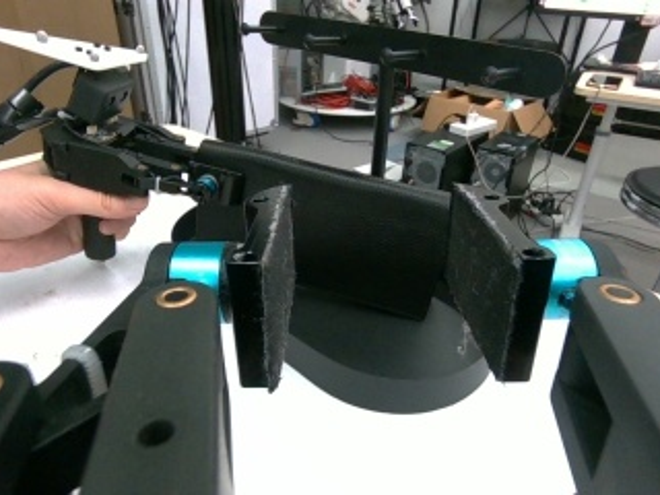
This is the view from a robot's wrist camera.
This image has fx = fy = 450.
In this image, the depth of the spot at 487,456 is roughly 0.243 m.
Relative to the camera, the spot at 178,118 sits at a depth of 1.331 m.
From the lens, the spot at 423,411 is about 0.266 m away.
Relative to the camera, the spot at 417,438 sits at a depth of 0.252 m.
